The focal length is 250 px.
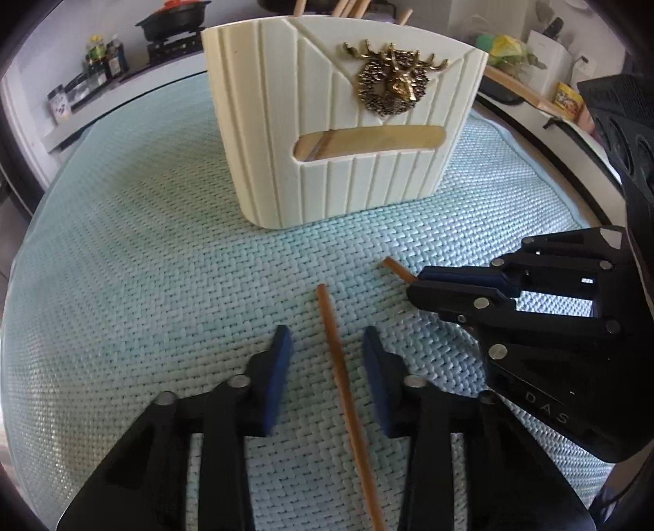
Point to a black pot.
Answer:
[176, 20]

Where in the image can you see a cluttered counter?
[543,77]

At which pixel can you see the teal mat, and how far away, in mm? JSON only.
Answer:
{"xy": [122, 286], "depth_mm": 135}

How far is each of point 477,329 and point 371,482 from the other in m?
0.085

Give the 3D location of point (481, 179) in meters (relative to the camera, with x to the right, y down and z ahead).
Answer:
(0.158, -0.092, 0.208)

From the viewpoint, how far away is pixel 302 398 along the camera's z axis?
110mm

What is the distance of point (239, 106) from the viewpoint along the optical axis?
3.40 inches

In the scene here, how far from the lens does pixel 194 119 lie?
25.7 cm

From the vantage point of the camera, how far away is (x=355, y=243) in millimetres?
156

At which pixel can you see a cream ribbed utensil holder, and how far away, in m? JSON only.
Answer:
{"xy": [335, 135], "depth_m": 0.112}

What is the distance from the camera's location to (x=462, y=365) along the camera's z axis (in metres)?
0.118

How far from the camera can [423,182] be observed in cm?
16.5

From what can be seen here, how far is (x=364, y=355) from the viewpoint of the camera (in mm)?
109

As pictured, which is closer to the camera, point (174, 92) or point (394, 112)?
point (394, 112)

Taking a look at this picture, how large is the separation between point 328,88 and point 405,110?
4.3 centimetres

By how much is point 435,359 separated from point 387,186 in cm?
11.1

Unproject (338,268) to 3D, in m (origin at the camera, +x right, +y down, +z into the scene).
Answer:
(0.008, -0.001, 0.146)

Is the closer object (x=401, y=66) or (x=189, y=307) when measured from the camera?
(x=401, y=66)

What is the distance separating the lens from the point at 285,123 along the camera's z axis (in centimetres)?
9.7

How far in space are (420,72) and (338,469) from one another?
19.1 centimetres

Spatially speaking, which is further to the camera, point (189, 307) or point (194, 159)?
point (194, 159)
